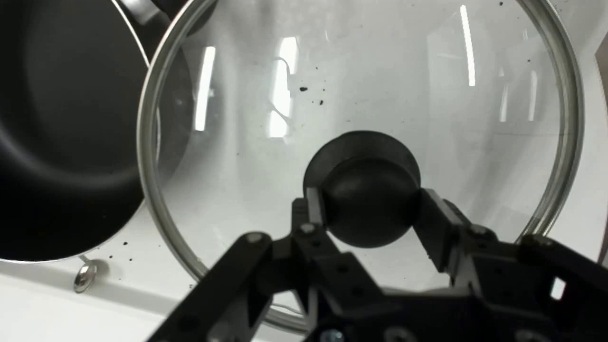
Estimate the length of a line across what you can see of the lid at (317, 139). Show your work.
Physical size: about 25.2 cm
Edge pixels: (138, 139), (580, 139)
Apparent size = 580 - 138 = 442 px
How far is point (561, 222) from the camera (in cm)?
33.2
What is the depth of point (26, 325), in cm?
44.0
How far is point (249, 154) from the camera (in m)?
0.35
